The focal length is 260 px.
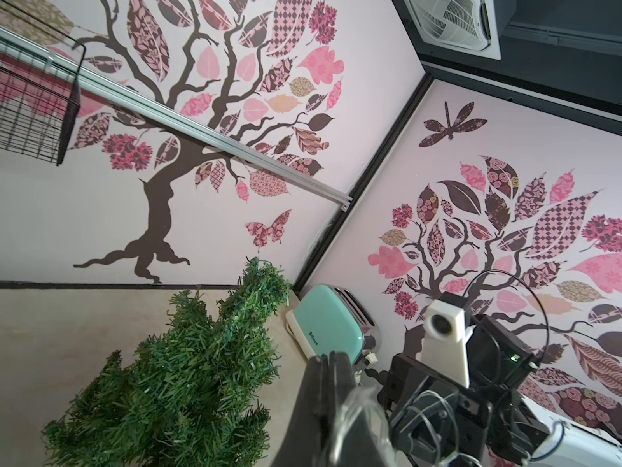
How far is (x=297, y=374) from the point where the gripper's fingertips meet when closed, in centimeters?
73.9

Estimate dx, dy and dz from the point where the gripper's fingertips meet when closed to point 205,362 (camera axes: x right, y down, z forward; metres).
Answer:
(-0.119, 0.084, 0.198)

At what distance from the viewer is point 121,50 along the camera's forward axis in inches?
18.11

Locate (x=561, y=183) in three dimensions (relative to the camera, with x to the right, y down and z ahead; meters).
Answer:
(0.660, -0.123, 0.648)

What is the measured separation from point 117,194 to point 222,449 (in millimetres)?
543

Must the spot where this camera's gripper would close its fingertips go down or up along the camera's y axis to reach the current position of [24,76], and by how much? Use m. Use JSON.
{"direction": "up", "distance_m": 0.274}

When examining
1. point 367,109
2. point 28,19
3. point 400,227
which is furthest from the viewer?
point 400,227

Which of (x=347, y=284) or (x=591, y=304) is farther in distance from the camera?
(x=347, y=284)

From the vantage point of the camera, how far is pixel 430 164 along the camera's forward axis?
0.89m

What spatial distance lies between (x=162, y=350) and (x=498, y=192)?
34.38 inches

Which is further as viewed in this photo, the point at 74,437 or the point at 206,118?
the point at 206,118

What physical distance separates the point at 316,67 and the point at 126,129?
0.47 meters

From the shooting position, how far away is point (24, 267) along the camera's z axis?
0.57 meters

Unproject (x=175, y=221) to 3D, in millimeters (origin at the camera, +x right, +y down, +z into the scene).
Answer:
(-360, -33, 717)

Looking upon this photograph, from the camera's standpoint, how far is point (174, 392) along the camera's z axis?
275mm

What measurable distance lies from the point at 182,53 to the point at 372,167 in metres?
0.72

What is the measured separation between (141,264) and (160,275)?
0.07 m

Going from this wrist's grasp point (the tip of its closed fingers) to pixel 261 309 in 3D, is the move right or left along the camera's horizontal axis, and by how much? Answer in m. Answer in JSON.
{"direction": "left", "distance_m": 0.054}

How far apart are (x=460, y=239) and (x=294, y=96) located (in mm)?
634

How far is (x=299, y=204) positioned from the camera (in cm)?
95.6

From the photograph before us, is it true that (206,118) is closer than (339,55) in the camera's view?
Yes

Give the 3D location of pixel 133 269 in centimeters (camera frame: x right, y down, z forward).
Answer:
(-46.4, 8.8, 71.7)

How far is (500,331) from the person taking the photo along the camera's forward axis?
307 mm

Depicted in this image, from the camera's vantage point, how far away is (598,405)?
0.57 metres

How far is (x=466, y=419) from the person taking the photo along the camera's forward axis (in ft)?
0.82

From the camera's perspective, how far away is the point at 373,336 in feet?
2.65

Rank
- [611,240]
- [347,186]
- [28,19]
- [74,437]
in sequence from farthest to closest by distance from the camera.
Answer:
[347,186] → [611,240] → [28,19] → [74,437]
